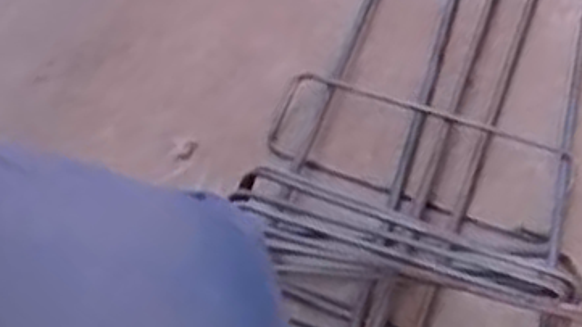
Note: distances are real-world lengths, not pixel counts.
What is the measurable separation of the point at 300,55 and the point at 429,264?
29.1cm

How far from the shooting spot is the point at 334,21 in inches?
40.63

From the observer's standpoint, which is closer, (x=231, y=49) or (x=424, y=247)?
(x=424, y=247)

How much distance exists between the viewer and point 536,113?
972mm

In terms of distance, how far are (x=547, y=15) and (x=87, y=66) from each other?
17.91 inches

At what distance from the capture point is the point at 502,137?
2.943 ft

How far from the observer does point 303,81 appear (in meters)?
0.941

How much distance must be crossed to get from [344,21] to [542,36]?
0.201 meters

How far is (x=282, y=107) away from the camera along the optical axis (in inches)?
36.65

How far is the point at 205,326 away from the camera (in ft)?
1.214

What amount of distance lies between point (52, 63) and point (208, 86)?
0.468ft

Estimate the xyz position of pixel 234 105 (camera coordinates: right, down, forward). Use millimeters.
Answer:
(-48, -50, 946)

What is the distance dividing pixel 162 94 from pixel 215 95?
5.3 centimetres

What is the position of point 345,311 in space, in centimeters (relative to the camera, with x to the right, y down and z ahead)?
(3.9, 10.5, 77.8)

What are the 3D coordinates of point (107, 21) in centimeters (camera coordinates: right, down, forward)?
(-17.4, -13.5, 104.7)

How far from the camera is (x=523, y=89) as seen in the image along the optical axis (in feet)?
3.287

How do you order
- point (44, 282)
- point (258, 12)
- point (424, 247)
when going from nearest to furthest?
point (44, 282), point (424, 247), point (258, 12)

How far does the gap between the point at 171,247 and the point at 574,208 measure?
1.935 ft

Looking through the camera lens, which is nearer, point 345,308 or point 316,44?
point 345,308

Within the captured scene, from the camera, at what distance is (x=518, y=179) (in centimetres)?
87.9

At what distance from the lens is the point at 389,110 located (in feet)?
3.052

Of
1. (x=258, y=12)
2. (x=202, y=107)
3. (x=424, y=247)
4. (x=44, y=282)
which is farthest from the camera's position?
(x=258, y=12)
